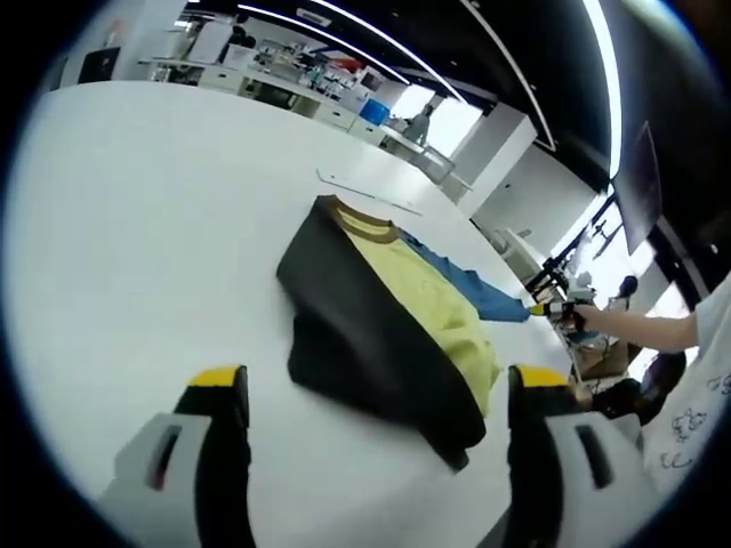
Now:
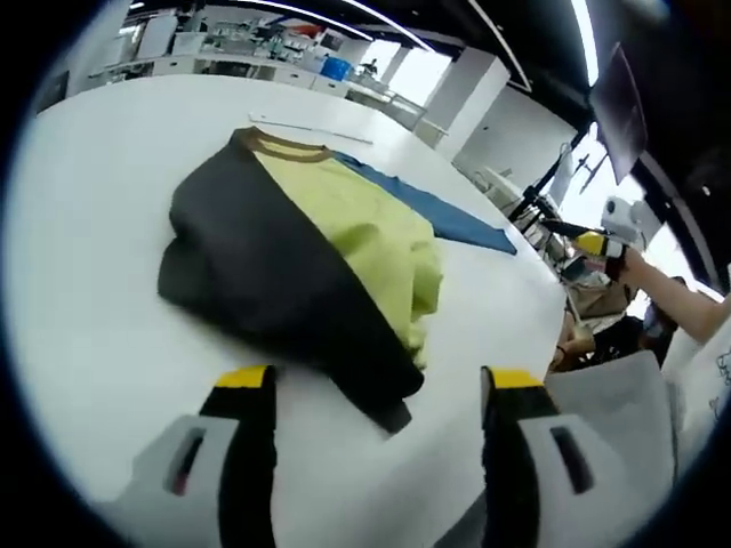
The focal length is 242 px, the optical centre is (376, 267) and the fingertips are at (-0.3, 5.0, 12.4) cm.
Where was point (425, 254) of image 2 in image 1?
[479, 340]
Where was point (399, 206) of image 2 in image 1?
[453, 292]
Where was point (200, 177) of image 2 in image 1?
[300, 250]
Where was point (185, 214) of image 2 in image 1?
[302, 294]
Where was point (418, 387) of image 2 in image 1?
[480, 438]
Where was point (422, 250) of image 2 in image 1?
[476, 337]
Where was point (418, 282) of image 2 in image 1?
[480, 364]
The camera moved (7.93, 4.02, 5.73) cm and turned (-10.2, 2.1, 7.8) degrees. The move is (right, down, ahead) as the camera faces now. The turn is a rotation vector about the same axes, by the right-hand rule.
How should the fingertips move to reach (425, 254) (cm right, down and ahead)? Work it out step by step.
Same point in image 1: (479, 340)
Lens distortion: too large to triangulate
Estimated depth ~ 16.9 cm
Right of the camera = (x - centre x) * depth / focal length = (425 - 376) * 16.9 / 242 = 3.4 cm
Down from the camera = (y - centre y) * depth / focal length = (254 - 267) * 16.9 / 242 = -0.9 cm
From the fingertips = (right, down, depth) - fingertips = (3.4, -0.9, 16.9) - (-0.3, 5.0, 12.4) = (3.7, -5.9, 4.5) cm
Between the fingers? no
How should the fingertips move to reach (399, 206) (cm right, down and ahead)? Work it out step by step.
Same point in image 1: (453, 292)
Lens distortion: too large to triangulate
Estimated depth ~ 32.4 cm
Right of the camera ~ 3.2 cm
Down from the camera ~ -8.5 cm
From the fingertips = (right, down, depth) - fingertips = (3.2, -8.5, 32.4) - (-0.3, 5.0, 12.4) = (3.5, -13.5, 20.0) cm
Between the fingers? no
